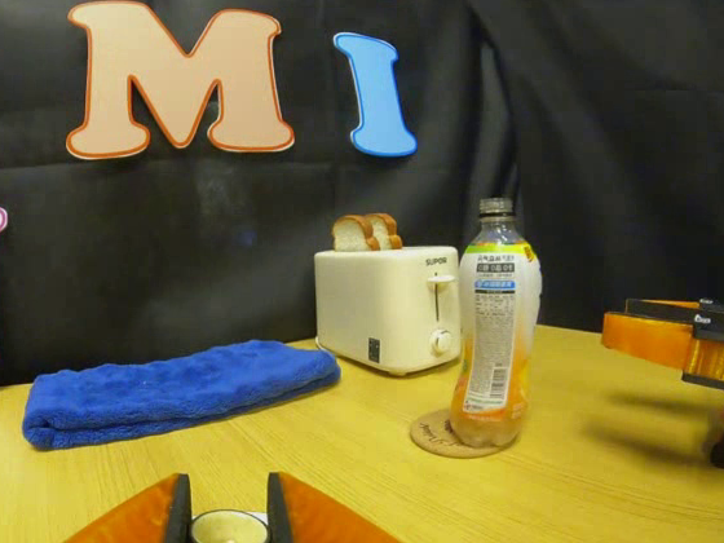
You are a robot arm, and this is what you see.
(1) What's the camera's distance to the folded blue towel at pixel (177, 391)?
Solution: about 0.374 metres
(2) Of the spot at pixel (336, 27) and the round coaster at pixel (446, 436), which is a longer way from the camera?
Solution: the spot at pixel (336, 27)
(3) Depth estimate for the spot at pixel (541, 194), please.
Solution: about 0.833 metres
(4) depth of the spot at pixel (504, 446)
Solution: about 0.303 metres
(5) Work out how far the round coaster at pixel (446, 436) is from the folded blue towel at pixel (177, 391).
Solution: about 0.267 metres
